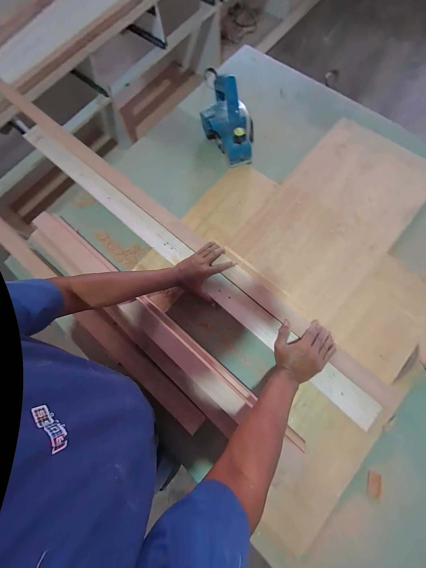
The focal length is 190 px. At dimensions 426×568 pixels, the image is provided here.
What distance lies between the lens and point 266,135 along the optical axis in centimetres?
72.4

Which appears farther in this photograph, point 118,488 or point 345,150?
point 345,150

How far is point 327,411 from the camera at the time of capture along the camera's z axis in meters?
0.471

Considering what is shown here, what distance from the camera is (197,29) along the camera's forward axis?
145.9 centimetres

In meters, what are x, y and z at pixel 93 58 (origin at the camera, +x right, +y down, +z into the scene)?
(-0.780, -1.472, 1.258)

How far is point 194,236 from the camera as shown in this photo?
60.5 cm

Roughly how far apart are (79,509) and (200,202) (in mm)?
671

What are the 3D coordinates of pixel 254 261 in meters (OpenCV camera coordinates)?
(0.127, -0.067, 0.585)

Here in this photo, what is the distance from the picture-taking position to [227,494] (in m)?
0.238

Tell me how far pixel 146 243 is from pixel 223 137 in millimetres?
425

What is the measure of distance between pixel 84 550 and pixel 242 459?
0.213 metres

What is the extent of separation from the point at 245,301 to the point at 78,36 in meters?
1.672

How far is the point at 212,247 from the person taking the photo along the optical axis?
54.8 centimetres

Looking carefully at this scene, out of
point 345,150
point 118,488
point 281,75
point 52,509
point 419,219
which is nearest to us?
point 52,509

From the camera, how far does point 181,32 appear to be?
4.435 feet

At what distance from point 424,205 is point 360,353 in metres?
0.508

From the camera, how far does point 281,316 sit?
51.3 cm

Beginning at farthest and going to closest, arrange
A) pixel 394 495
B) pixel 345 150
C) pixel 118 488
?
pixel 345 150 > pixel 394 495 > pixel 118 488

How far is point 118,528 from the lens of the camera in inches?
6.87

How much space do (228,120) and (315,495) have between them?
103.9cm

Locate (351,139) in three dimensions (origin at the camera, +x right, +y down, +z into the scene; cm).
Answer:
(48.0, -50.3, 66.9)

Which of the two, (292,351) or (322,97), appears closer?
(292,351)

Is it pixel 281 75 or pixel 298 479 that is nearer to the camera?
pixel 298 479
